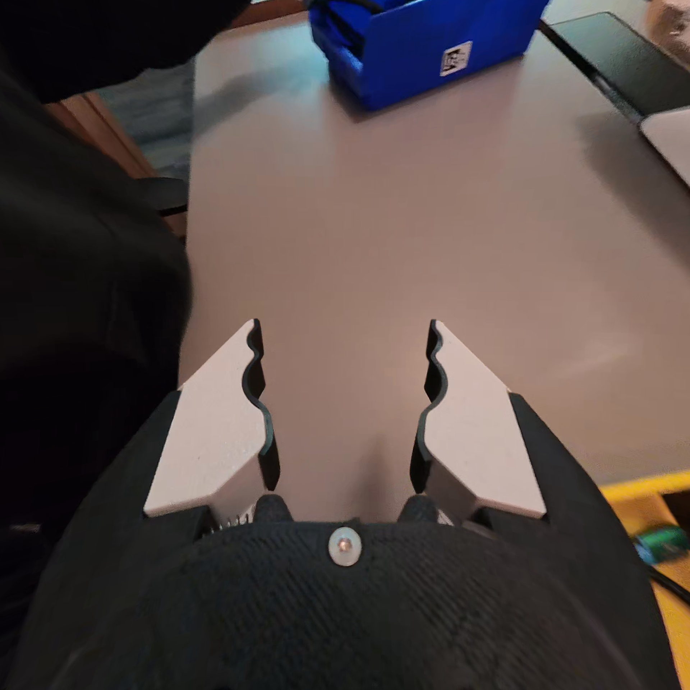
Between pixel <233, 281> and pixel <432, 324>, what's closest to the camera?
pixel <432, 324>

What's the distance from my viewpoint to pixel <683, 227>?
29.5 centimetres

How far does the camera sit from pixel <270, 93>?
48.4 centimetres

